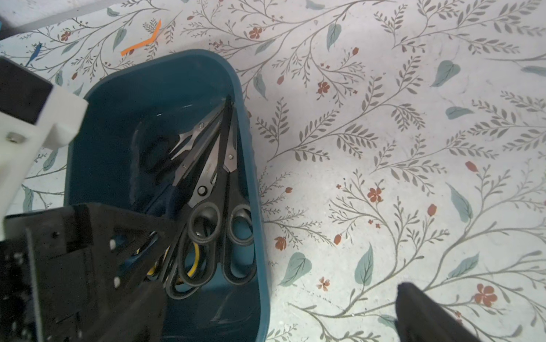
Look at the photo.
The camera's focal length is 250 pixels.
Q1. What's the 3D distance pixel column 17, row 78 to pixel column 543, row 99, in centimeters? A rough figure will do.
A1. About 39 cm.

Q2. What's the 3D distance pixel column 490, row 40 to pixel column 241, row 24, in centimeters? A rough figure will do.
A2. About 27 cm.

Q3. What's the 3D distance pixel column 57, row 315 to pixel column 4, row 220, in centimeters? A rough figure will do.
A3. About 5 cm.

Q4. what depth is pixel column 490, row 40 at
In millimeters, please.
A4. About 232 mm.

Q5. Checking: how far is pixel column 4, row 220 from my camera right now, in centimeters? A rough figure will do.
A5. About 13 cm.

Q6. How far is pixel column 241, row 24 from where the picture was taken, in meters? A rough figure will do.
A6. About 0.30 m.

